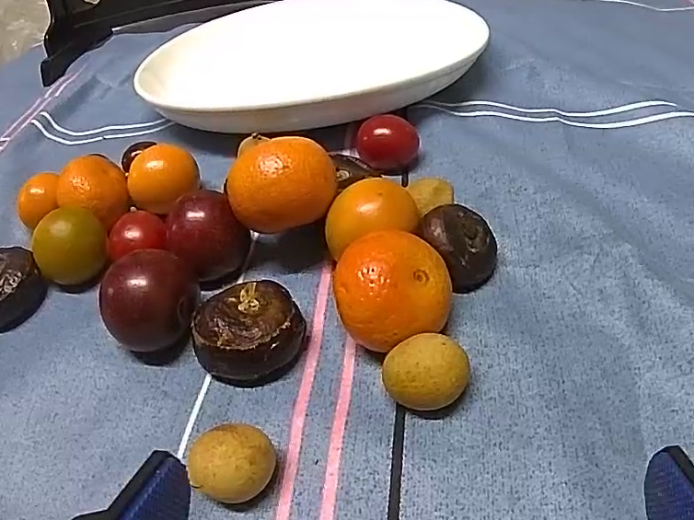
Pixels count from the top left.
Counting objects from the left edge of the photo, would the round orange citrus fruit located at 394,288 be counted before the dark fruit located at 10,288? no
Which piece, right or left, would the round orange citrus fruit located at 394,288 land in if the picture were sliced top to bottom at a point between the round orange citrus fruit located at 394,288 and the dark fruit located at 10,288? right
